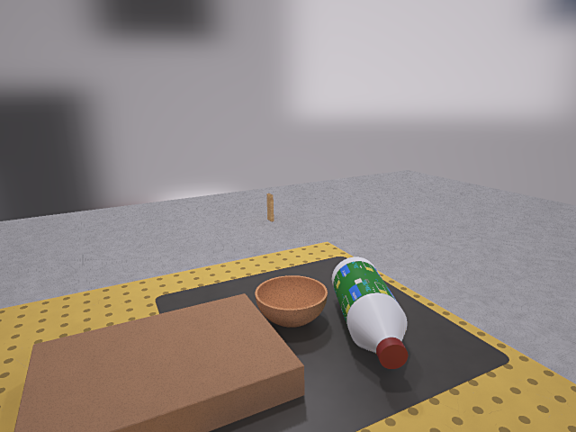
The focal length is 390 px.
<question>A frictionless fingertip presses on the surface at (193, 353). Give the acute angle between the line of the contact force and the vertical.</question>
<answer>0°</answer>
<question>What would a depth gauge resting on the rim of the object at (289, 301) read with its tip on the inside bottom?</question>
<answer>3.9 cm</answer>
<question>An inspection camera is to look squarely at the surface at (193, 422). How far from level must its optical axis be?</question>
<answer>0°</answer>
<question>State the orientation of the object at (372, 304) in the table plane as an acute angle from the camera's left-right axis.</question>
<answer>87°</answer>
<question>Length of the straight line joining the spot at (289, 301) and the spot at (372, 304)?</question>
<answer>15.5 cm</answer>
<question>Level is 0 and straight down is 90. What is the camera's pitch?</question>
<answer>17°</answer>
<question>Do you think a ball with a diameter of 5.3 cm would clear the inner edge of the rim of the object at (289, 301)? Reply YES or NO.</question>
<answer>YES</answer>
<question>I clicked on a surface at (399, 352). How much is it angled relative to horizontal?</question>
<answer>90°</answer>
